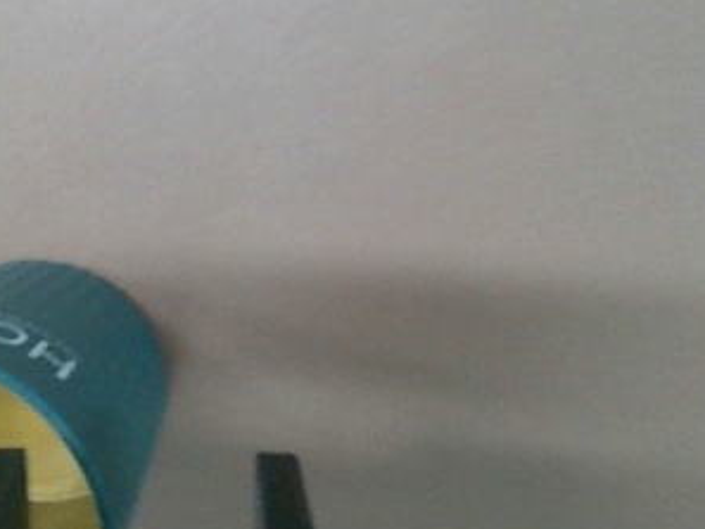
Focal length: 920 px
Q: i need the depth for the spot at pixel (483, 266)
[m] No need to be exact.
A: approx. 0.27m
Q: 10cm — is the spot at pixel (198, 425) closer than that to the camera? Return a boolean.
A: false
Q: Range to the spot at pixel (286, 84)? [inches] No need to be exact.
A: approx. 10in
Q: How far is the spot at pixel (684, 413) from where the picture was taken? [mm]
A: approx. 277mm
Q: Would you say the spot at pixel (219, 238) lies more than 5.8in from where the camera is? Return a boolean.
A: true
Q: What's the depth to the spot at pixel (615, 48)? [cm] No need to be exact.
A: approx. 26cm
